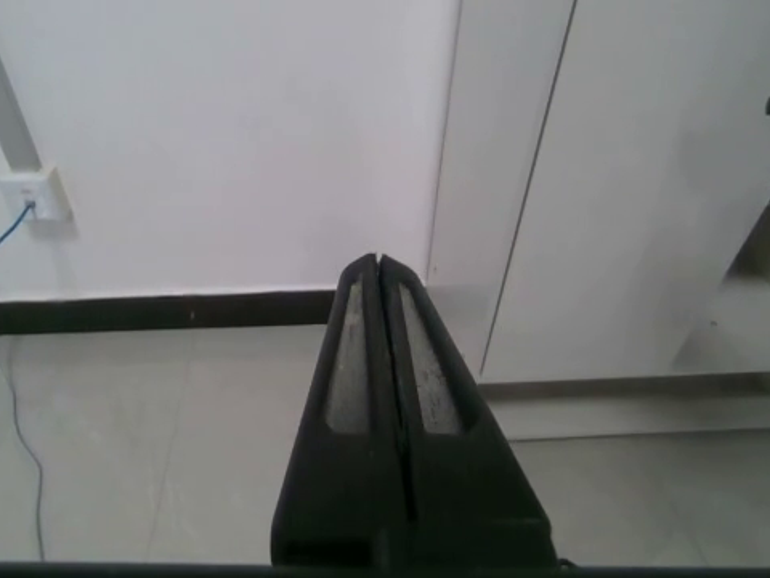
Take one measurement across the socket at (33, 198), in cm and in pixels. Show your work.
Real size: about 6.3 cm
Edge pixels: (10, 206), (64, 188)
Size in the image = sqrt((64 - 10)^2 + (206 - 188)^2) = 57 px
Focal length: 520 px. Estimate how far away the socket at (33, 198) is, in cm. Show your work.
Depth = focal length * real size / size in the image = 520 * 6.3 / 57 = 57.5 cm
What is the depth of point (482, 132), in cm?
46.8
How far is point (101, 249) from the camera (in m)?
0.651
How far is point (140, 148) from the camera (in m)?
0.580
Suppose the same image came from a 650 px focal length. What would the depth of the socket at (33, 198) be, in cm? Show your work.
Depth = focal length * real size / size in the image = 650 * 6.3 / 57 = 71.8 cm
